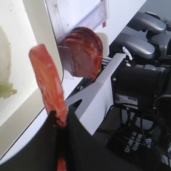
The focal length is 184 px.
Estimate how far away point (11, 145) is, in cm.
19.9
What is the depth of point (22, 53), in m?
0.217
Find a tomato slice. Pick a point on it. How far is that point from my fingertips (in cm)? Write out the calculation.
Where the fingertips would meet: pixel (62, 124), depth ≈ 12.1 cm
Tomato slice: pixel (49, 85), depth ≈ 10.7 cm
Forward = object depth − fingertip depth = 10.7 − 12.1 = -1.4 cm
Right of the fingertips ≈ -0.8 cm
Down from the fingertips ≈ -2.6 cm
Distance = √(forward² + right² + down²) = √((-1.4)² + (-0.8)² + (-2.6)²) = 3.1 cm
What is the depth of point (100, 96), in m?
0.418
